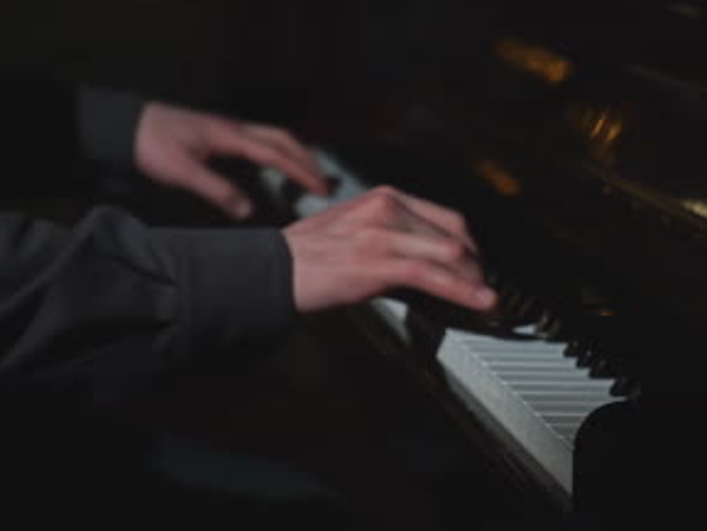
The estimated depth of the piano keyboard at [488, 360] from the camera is 1.80 m.
